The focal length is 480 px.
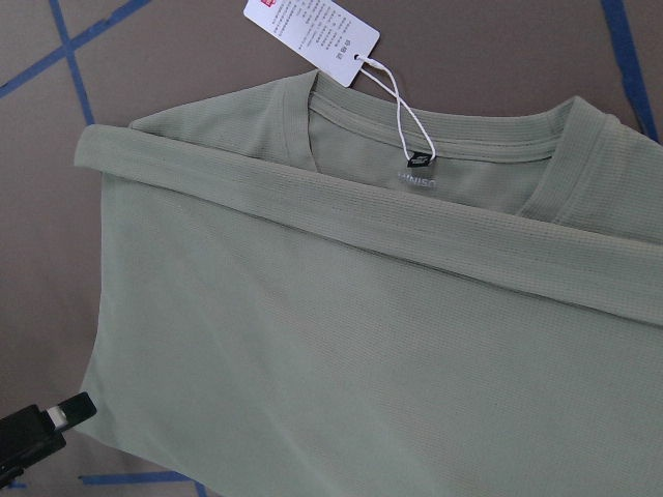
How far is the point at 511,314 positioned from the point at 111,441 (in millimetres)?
385

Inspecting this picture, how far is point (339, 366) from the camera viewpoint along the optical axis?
1.154 ft

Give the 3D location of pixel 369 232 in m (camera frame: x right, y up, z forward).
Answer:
(0.025, 0.010, 0.328)

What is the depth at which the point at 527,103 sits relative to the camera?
282 mm

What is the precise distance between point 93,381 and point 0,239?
175mm

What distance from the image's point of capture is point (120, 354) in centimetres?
43.3

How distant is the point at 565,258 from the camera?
282 millimetres

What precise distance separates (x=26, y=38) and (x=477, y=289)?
0.44 meters

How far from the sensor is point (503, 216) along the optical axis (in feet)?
0.96

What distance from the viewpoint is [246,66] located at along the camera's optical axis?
0.35 metres

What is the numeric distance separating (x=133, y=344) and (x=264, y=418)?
0.14 m

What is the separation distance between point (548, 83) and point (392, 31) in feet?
0.33

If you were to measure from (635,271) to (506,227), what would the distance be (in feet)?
0.24

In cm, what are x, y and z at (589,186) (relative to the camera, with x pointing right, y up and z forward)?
(14.8, 3.4, 27.5)

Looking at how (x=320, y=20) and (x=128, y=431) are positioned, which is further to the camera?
(x=128, y=431)

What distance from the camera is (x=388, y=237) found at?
32.4 centimetres

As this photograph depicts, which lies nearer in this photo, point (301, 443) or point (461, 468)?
point (461, 468)

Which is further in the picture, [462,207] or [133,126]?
[133,126]

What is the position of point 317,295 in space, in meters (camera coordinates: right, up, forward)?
(-0.011, -0.036, 0.350)

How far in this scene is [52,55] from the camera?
1.366 ft

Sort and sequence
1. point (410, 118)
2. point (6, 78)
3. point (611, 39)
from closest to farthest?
point (611, 39) → point (410, 118) → point (6, 78)

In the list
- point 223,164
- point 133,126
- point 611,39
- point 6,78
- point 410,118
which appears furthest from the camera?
point 6,78

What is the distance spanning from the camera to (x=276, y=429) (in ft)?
1.25
